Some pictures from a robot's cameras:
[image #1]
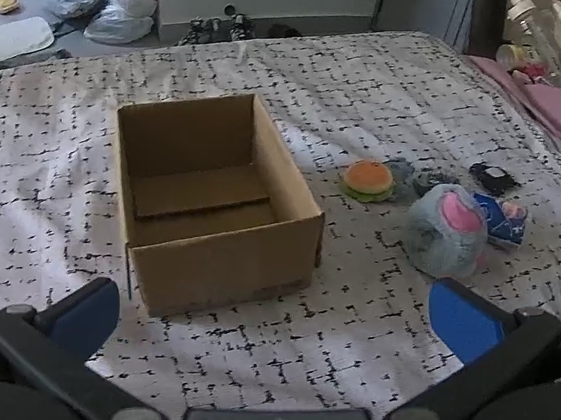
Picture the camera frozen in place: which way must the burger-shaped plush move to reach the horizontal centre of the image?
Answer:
Left.
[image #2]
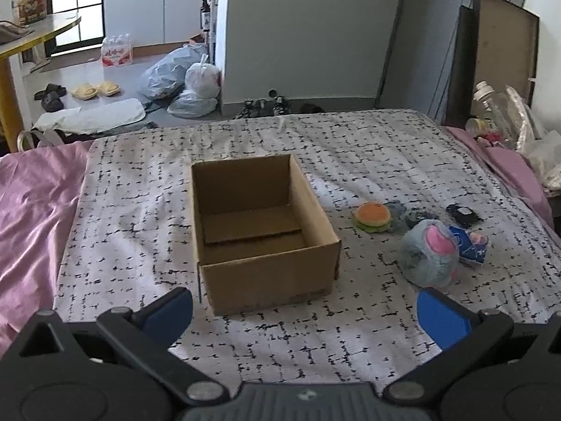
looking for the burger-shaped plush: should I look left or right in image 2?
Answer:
Right.
